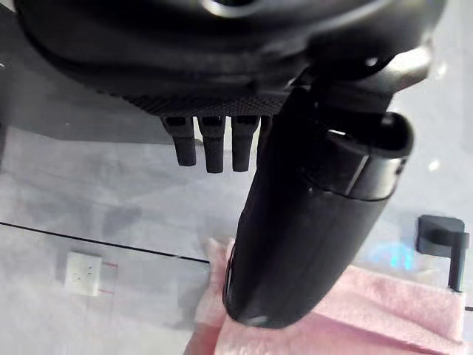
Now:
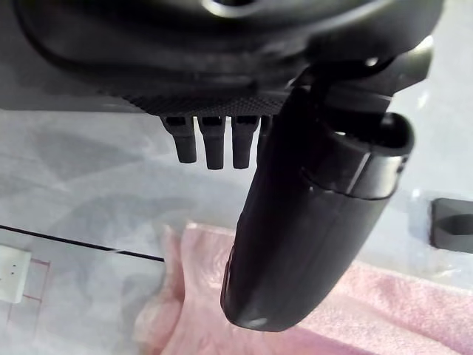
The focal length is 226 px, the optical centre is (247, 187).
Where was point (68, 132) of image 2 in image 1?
[121, 159]
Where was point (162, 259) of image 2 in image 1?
[208, 262]
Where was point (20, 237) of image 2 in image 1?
[91, 245]
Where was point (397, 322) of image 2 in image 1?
[386, 309]
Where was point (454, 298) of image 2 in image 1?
[428, 293]
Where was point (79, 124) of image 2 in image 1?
[130, 153]
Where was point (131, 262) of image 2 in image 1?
[183, 264]
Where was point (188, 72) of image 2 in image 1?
on the gripper
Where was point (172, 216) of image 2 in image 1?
[213, 228]
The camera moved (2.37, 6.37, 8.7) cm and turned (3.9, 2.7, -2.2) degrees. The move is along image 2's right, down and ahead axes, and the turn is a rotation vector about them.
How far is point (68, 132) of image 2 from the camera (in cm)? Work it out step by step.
Match in image 1: (121, 159)
Lens distortion: small
Without the rotation = (121, 159) rotated by (-3.9, -2.7, 2.2) degrees = (109, 169)
Parallax in x = 109 - 68 = 41 px
Pixels from centre = 109 - 247 = -138 px
Depth = (focal length * move right - pixels from centre * move ahead) / parallax = (226 * 2.37 - (-138) * 8.7) / 41 = (535.62 - (-1200.6)) / 41 = 1736.22 / 41 = 42.3 cm
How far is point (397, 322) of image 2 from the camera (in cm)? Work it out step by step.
Match in image 1: (386, 309)
Lens distortion: small
Without the rotation = (386, 309) rotated by (-3.9, -2.7, 2.2) degrees = (372, 331)
Parallax in x = 372 - 397 = -25 px
Pixels from centre = 372 - 247 = 125 px
Depth = (focal length * move right - pixels from centre * move ahead) / parallax = (226 * 2.37 - 125 * 8.7) / (-25) = (535.62 - 1087.5) / (-25) = -551.88 / (-25) = 22.1 cm
